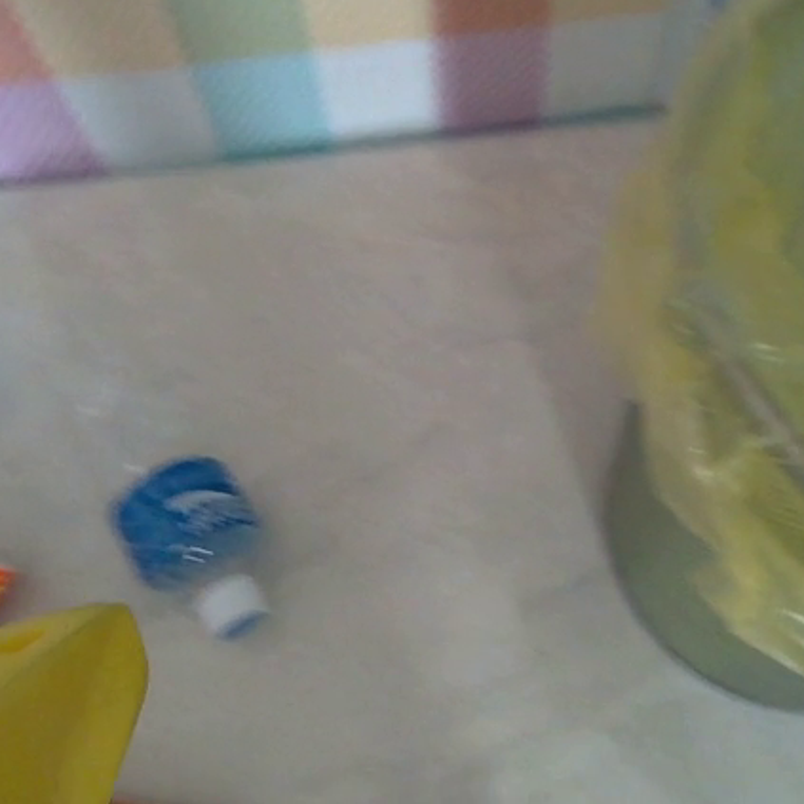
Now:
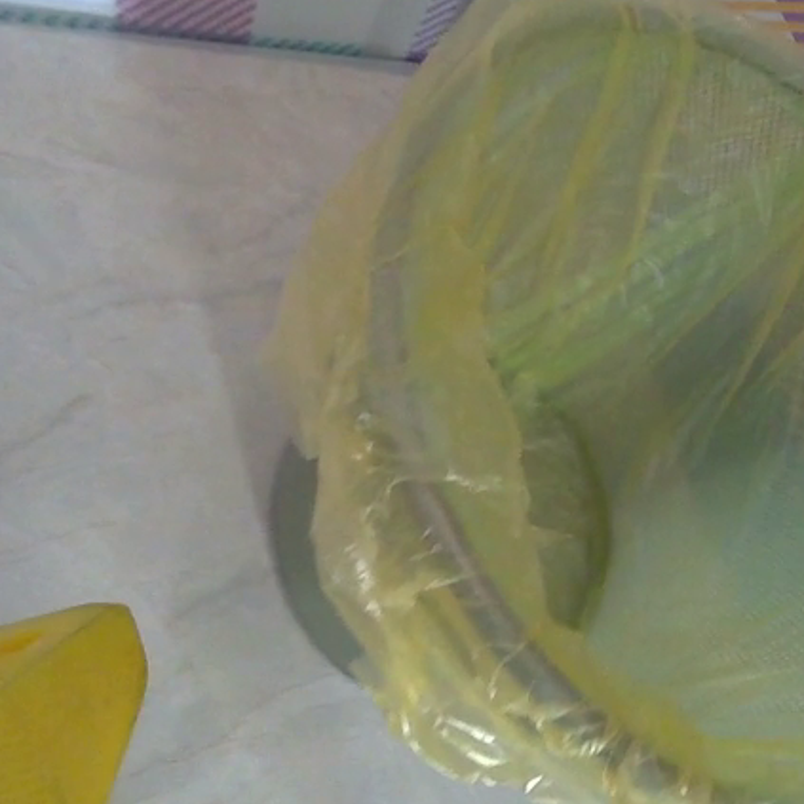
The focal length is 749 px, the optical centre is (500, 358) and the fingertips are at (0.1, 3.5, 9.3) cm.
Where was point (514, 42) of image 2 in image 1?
[773, 11]
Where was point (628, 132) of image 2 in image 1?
out of view
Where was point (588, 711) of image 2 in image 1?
out of view
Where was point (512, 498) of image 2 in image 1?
out of view
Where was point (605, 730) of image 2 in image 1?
out of view
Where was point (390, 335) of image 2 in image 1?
[690, 247]
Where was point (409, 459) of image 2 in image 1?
[718, 342]
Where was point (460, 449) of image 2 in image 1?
[764, 327]
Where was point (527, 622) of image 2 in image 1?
out of view
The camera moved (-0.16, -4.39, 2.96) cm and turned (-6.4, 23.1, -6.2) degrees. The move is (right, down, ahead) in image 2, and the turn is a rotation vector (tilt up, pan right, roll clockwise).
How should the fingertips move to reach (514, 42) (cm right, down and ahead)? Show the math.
In image 1: (773, 11)
Lens distortion: small
Without the rotation = (773, 11) rotated by (6.4, -23.1, 6.2) degrees = (505, -52)
Parallax in y = -52 - 42 = -94 px
Pixels from centre = -52 - 358 = -410 px
Depth = (focal length * move down - pixels from centre * move ahead) / parallax = (749 * (-4.39) - (-410) * 2.96) / (-94) = (-3288.11 - (-1213.6)) / (-94) = -2074.51 / (-94) = 22.1 cm
Right of the camera = (x - centre x) * depth / focal length = (514 - 500) * 22.1 / 749 = 0.4 cm
Down from the camera = (y - centre y) * depth / focal length = (42 - 358) * 22.1 / 749 = -9.3 cm
From the fingertips = (right, down, depth) - fingertips = (0.4, -9.3, 22.1) - (0.1, 3.5, 9.3) = (0.3, -12.8, 12.8) cm
Would the fingertips close on that exact spot? no
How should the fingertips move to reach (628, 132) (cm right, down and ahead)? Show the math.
In image 1: out of view, so can't triangulate
Estimated depth ~ 30.3 cm
Right of the camera = (x - centre x) * depth / focal length = (628 - 500) * 30.3 / 749 = 5.2 cm
Down from the camera = (y - centre y) * depth / focal length = (132 - 358) * 30.3 / 749 = -9.1 cm
From the fingertips = (right, down, depth) - fingertips = (5.2, -9.1, 30.3) - (0.1, 3.5, 9.3) = (5.1, -12.6, 21.0) cm
Would the fingertips close on that exact spot? no
